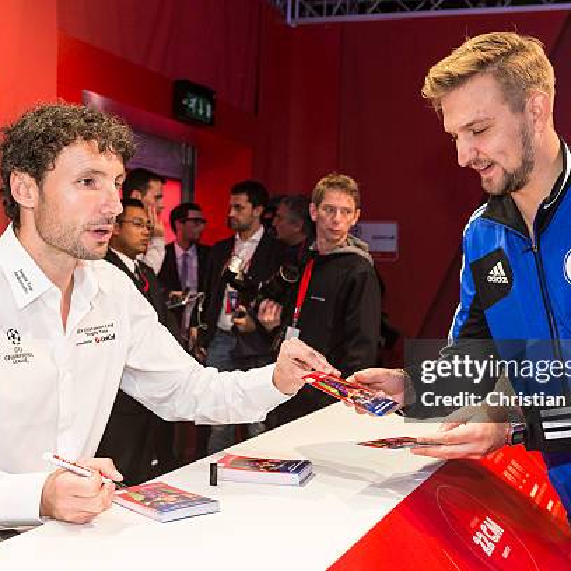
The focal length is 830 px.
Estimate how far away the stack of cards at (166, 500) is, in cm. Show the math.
Endpoints: (113, 496), (219, 508)
Physical size: about 22.2 cm
Size in pixels = sqrt((219 - 113)^2 + (508 - 496)^2) = 107 px
Distance = focal length * physical size / size in pixels = 830 * 22.2 / 107 = 172.2 cm
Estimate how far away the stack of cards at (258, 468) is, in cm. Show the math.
Endpoints: (216, 466), (312, 473)
Physical size: about 23.1 cm
Size in pixels = sqrt((312 - 216)^2 + (473 - 466)^2) = 96 px
Distance = focal length * physical size / size in pixels = 830 * 23.1 / 96 = 199.7 cm
